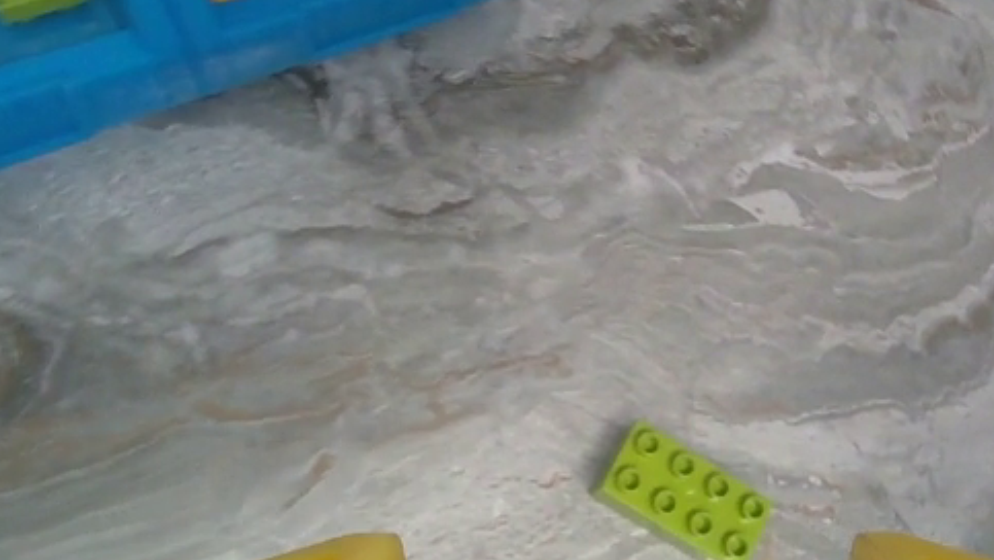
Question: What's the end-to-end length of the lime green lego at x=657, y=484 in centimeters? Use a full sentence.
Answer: The actual length of the lime green lego at x=657, y=484 is close to 6.3 cm.

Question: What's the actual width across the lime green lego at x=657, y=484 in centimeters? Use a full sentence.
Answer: The breadth of the lime green lego at x=657, y=484 is about 3.2 cm.

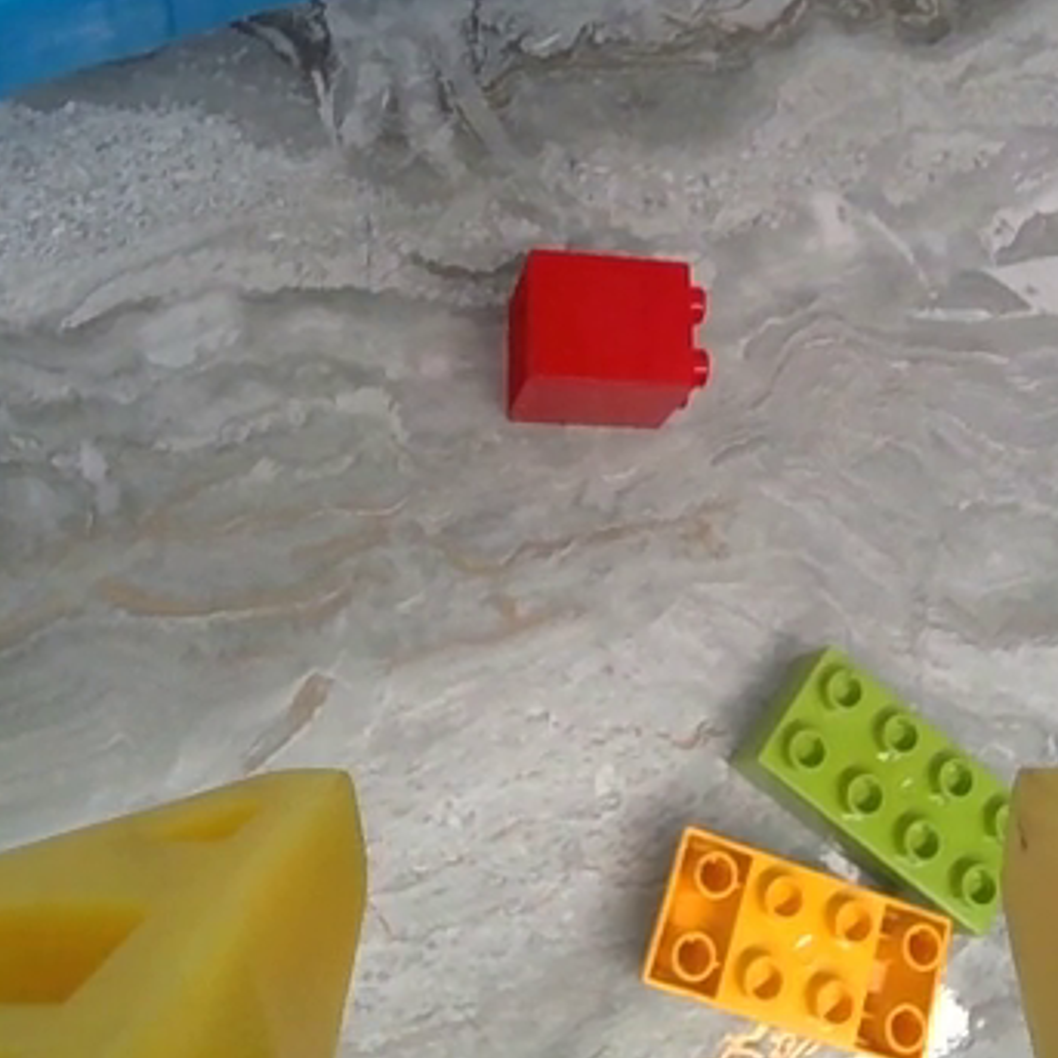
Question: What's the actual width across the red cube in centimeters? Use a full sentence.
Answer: The breadth of the red cube is about 4.3 cm.

